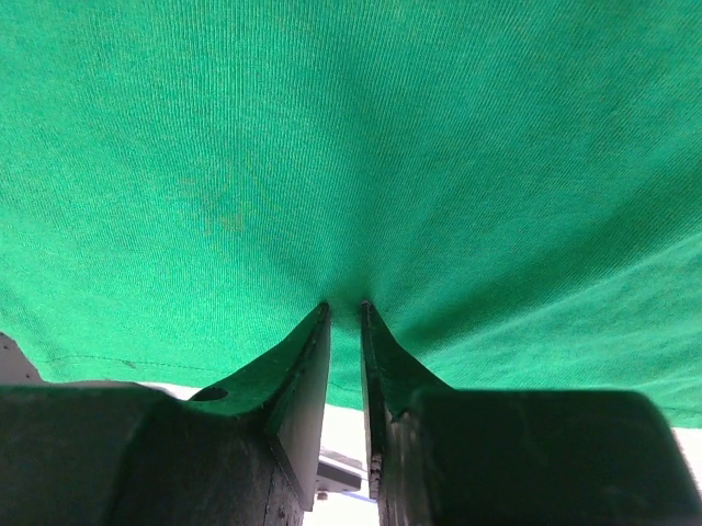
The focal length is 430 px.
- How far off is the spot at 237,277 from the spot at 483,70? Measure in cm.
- 9.8 centimeters
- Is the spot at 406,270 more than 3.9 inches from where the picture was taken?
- yep
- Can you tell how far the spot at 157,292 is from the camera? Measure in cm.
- 15.3 centimeters
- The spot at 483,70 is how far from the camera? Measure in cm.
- 8.7 centimeters
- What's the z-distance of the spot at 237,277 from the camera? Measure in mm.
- 144 millimeters
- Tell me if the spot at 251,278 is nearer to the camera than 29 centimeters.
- yep
